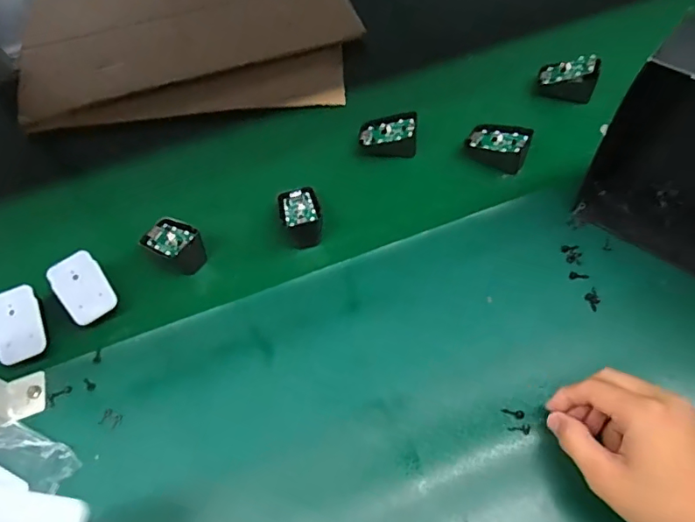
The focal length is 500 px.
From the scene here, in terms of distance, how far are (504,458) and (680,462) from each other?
0.400 ft

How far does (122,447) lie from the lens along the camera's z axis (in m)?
0.422

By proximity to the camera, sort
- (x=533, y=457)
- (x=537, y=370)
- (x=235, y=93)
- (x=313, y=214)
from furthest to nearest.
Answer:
1. (x=235, y=93)
2. (x=313, y=214)
3. (x=537, y=370)
4. (x=533, y=457)

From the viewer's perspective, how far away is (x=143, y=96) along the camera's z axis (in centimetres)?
65.9

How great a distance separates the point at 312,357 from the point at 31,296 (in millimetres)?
278

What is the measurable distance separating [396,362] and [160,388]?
0.213m

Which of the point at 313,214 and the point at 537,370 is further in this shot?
the point at 313,214

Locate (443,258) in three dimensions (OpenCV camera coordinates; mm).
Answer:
(96, -2, 500)

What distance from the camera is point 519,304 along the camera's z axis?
0.468 meters

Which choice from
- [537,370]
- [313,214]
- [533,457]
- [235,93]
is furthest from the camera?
[235,93]

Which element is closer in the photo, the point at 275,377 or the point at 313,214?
the point at 275,377

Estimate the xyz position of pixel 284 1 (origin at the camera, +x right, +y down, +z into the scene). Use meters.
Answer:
(-0.093, -0.386, 0.747)

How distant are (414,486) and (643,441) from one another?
166 mm

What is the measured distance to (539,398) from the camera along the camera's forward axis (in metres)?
0.414

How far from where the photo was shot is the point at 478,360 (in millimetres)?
445

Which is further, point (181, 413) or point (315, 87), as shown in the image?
point (315, 87)

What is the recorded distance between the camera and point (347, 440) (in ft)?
1.372

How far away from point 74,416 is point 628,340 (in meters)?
0.492

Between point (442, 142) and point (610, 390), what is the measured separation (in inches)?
14.03

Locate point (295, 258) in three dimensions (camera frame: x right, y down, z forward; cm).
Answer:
(-5.8, -0.2, 55.4)

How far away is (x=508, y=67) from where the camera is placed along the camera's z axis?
661 mm

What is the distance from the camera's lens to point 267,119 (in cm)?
65.1

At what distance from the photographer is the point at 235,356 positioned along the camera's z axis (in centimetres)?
45.8
